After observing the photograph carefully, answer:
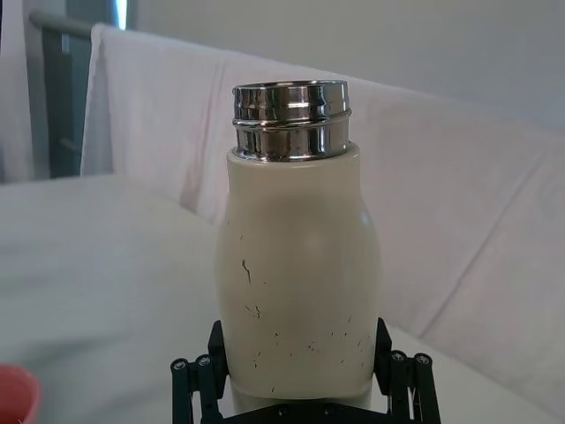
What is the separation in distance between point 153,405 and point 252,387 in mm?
216

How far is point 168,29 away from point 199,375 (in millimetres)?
1169

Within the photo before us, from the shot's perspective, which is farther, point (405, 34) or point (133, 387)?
point (405, 34)

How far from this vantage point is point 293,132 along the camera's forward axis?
0.110 metres

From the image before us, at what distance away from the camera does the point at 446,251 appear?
482 millimetres

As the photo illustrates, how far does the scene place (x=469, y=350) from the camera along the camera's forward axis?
1.608 feet

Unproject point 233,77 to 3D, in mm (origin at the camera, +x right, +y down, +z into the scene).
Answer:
(-97, -260, 641)

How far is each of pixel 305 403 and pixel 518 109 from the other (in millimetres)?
652

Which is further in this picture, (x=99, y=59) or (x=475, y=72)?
(x=99, y=59)

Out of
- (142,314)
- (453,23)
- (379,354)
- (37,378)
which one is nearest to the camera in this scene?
(379,354)

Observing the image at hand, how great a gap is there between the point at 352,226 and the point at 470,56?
2.037ft

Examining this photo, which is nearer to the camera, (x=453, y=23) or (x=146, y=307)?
(x=146, y=307)

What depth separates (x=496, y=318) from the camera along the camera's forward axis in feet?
1.517

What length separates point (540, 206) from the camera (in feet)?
1.347

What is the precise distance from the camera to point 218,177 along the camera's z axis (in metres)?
0.713

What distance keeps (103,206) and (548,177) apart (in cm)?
68.7

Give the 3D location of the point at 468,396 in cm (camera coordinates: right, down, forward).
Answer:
(21.0, 20.6, 39.7)

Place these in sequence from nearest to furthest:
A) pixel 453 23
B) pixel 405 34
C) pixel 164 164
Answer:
1. pixel 453 23
2. pixel 405 34
3. pixel 164 164

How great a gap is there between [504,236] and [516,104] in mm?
292

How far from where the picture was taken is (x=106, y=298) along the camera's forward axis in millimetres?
419

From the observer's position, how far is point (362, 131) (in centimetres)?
51.9

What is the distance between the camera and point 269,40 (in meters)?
0.860

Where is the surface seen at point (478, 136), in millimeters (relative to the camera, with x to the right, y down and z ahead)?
(242, -102, 433)
